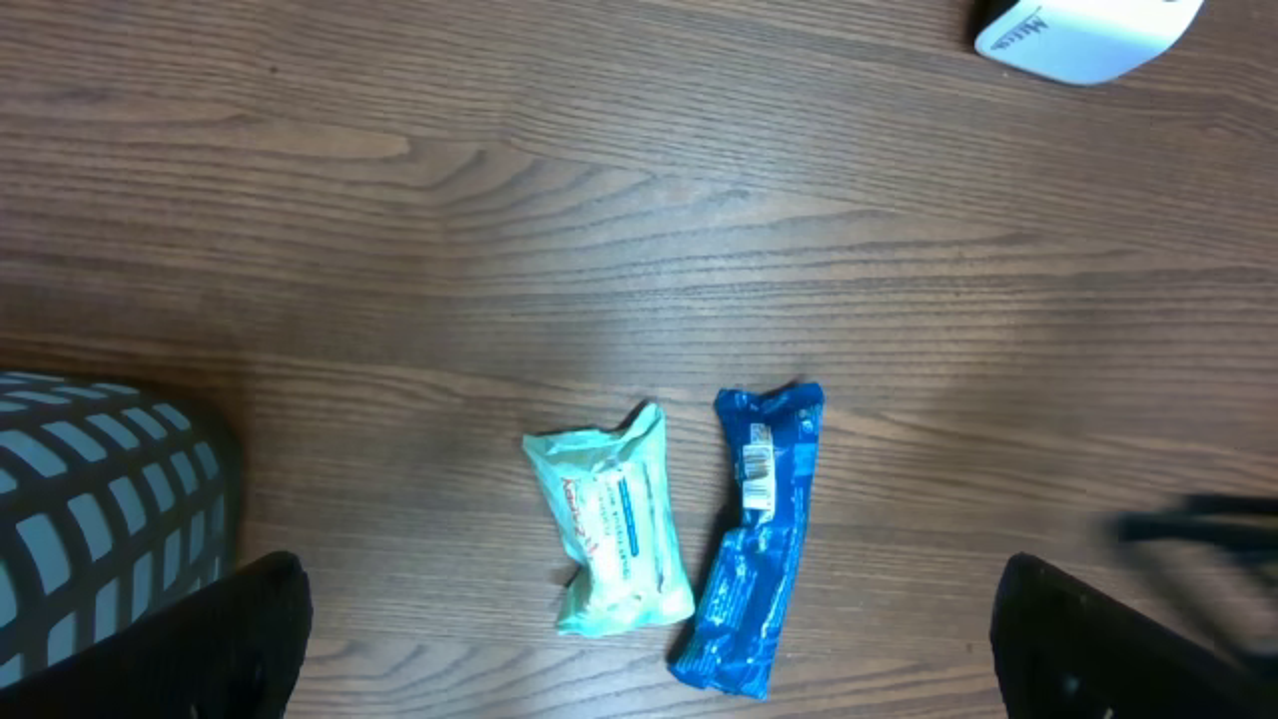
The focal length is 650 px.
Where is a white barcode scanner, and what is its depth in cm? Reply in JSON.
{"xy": [1075, 40], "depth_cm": 34.1}
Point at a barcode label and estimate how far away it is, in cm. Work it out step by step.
Position in the image: (755, 452)
Edge pixels: (758, 444), (758, 510)
Apparent size = 510 − 444 = 66 px
Real size ≈ 3.6 cm
Distance from the camera = focal length × real size / apparent size = 650 × 3.6 / 66 = 35.5 cm
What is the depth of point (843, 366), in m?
0.391
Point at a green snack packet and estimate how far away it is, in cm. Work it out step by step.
Position in the image: (602, 468)
Edge pixels: (593, 430), (631, 629)
Apparent size = √((631 − 593)² + (629 − 430)²) = 203 px
Real size ≈ 11.4 cm
Distance from the camera = focal length × real size / apparent size = 650 × 11.4 / 203 = 36.5 cm
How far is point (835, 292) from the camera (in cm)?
38.5
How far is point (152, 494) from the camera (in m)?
0.249
